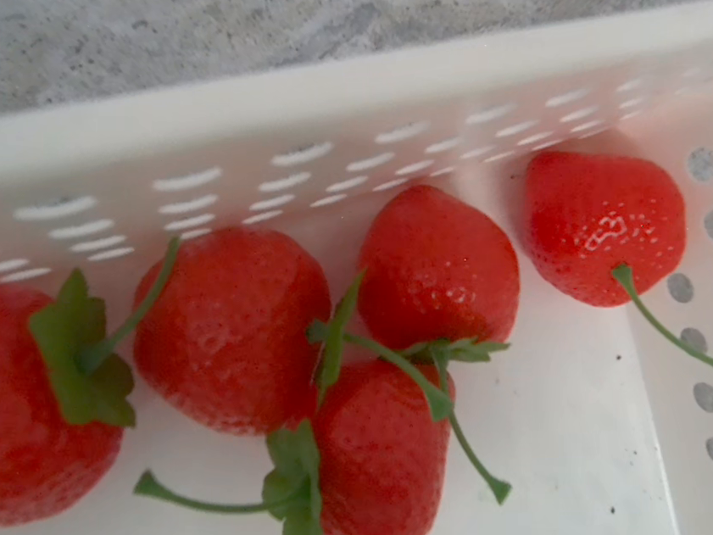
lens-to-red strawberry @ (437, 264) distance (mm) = 121
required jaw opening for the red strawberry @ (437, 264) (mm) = 35
